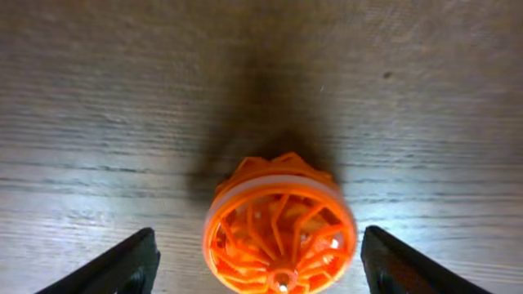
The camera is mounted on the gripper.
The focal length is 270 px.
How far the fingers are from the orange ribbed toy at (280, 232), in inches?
Approx. 0.7 inches.
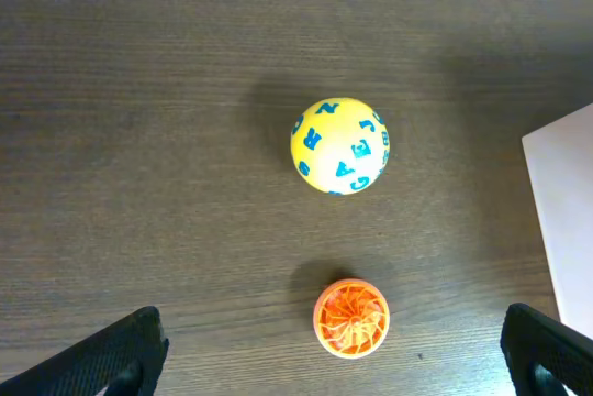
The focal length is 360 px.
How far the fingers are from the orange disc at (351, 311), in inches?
Approx. 5.8 inches.
